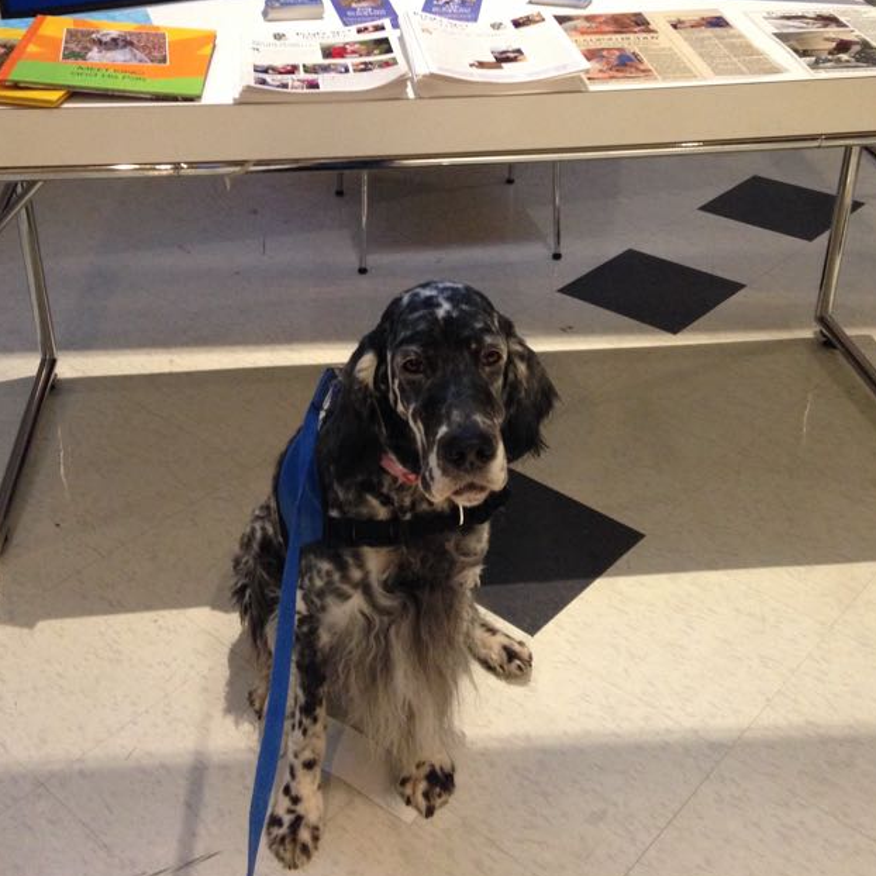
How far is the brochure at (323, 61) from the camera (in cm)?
172.6
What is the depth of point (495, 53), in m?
1.752
